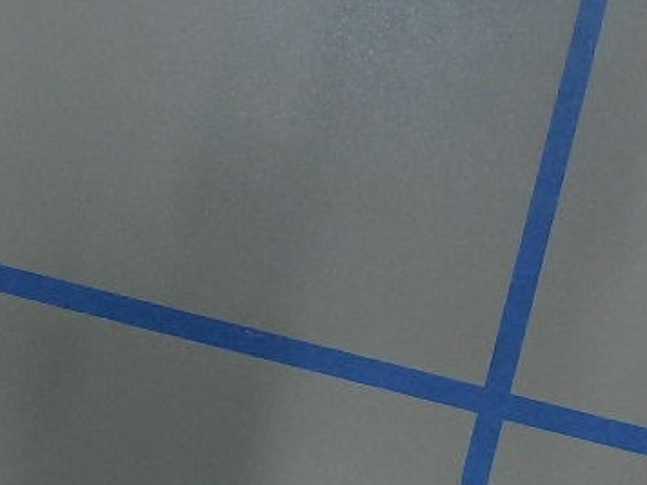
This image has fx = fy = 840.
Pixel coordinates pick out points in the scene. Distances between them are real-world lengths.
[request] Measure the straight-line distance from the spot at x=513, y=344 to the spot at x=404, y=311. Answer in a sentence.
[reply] The straight-line distance between the spot at x=513, y=344 and the spot at x=404, y=311 is 4.3 cm.
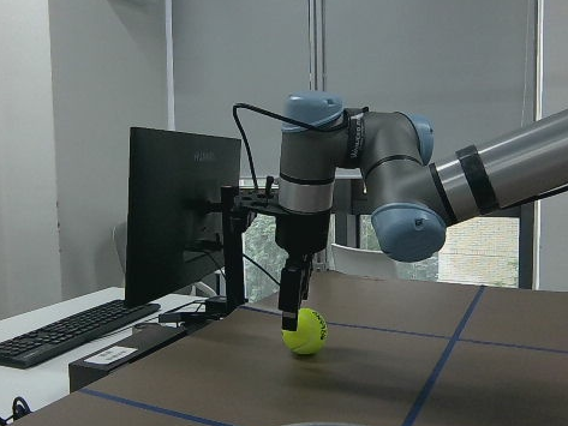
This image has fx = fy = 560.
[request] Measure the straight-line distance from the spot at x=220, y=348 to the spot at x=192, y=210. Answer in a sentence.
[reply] The straight-line distance between the spot at x=220, y=348 and the spot at x=192, y=210 is 38.0 cm.
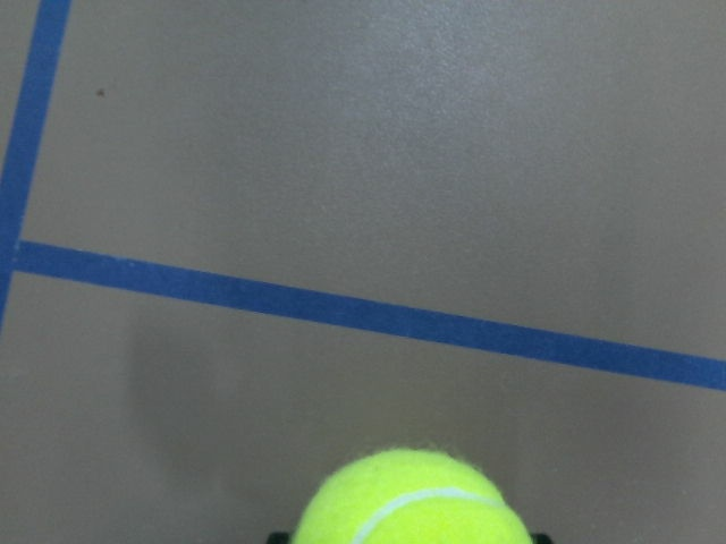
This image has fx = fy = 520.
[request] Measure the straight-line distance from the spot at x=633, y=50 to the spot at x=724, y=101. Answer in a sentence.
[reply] The straight-line distance between the spot at x=633, y=50 and the spot at x=724, y=101 is 3.7 cm.
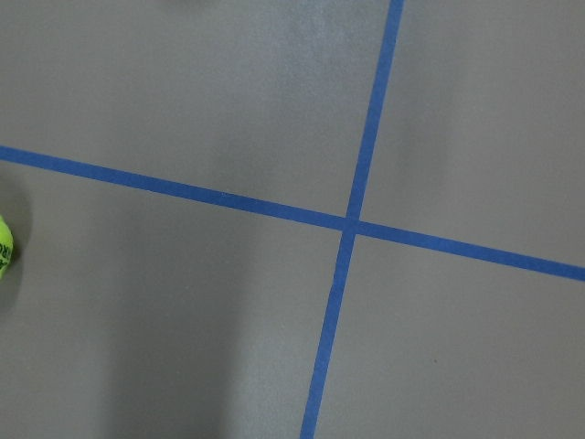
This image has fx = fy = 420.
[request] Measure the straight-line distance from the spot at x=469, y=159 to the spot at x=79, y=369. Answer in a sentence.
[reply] The straight-line distance between the spot at x=469, y=159 and the spot at x=79, y=369 is 32.3 cm.
